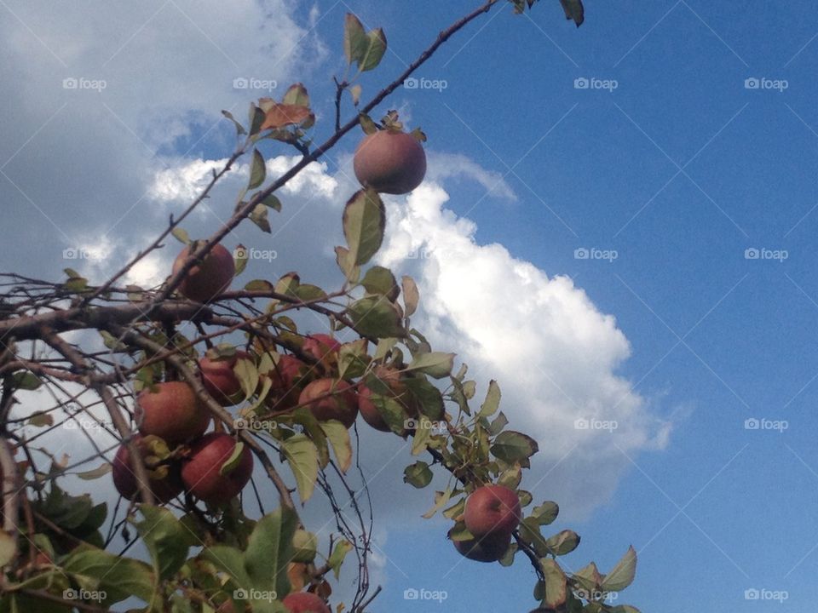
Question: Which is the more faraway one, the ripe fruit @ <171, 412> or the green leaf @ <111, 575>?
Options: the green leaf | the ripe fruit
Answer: the ripe fruit

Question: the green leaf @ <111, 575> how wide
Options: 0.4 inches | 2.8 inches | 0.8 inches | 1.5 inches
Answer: 1.5 inches

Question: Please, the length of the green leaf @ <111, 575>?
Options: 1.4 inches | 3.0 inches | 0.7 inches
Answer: 3.0 inches

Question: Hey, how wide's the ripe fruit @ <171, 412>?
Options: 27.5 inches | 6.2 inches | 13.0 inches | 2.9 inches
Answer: 2.9 inches

